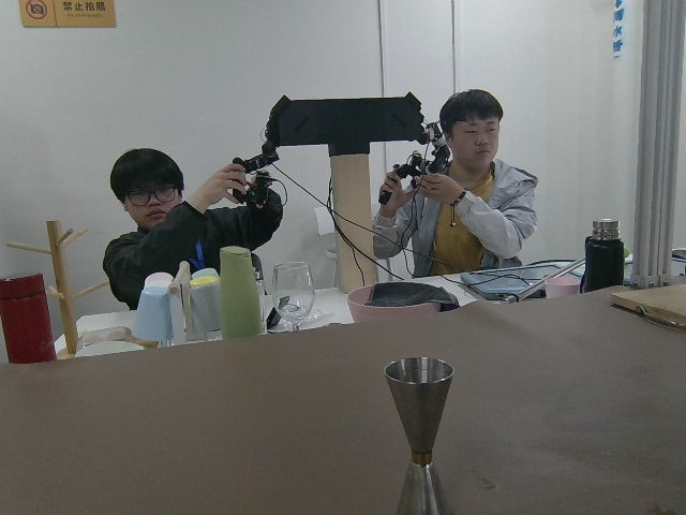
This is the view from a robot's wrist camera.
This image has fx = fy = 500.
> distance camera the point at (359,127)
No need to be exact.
roughly 138 cm
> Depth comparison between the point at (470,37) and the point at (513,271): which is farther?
the point at (470,37)
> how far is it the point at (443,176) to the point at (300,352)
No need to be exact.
roughly 103 cm
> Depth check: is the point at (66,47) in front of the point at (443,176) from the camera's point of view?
no
